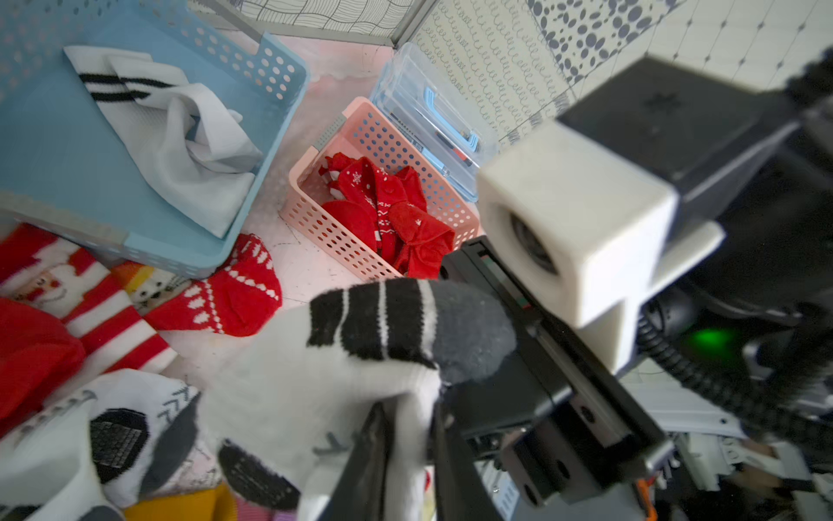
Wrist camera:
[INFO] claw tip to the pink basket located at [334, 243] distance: 31.4 centimeters.
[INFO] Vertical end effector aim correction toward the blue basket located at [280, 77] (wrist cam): Up.
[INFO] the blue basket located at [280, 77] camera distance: 39.8 centimeters.
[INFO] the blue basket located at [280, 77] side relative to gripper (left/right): Left.
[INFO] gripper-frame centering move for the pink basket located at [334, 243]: Left: 10.1 centimeters, then down: 7.5 centimeters.
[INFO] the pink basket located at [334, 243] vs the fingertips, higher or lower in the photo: Higher.
